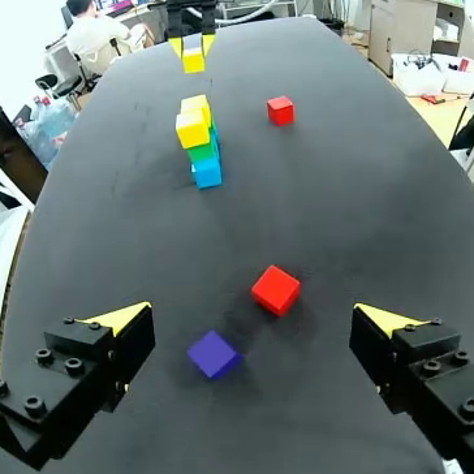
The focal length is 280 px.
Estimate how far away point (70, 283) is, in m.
0.28
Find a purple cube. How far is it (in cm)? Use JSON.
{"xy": [214, 354], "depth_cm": 19.6}
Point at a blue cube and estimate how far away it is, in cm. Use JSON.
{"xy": [205, 169], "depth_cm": 31.9}
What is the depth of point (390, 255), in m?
0.25
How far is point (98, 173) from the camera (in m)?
0.40
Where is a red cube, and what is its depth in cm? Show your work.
Location: (278, 287)
Edges: (260, 280), (293, 301)
Size in pixels = √((293 - 260)² + (301 - 280)²) = 39 px
Physical size ≈ 3.4 cm
Distance from the camera = focal length · physical size / size in pixels = 280 · 3.4 / 39 = 24.4 cm
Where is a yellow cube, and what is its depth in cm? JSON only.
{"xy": [190, 124], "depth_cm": 28.1}
